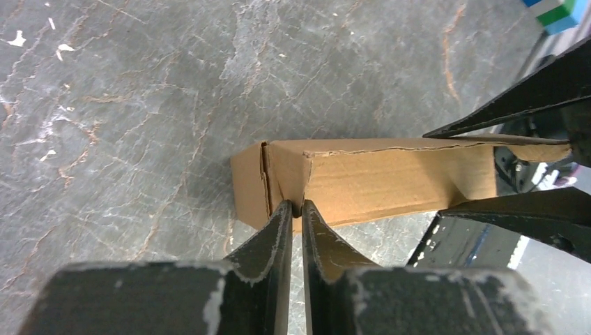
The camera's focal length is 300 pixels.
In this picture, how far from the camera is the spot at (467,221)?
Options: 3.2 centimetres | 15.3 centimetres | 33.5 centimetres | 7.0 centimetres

33.5 centimetres

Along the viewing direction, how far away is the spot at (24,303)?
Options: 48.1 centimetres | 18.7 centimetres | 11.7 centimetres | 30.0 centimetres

18.7 centimetres

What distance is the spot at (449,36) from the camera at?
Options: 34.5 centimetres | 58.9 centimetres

34.5 centimetres

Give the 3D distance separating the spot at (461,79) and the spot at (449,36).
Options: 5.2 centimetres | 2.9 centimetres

5.2 centimetres

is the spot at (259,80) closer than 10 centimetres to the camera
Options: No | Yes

No

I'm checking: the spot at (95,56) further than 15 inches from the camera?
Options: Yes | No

No

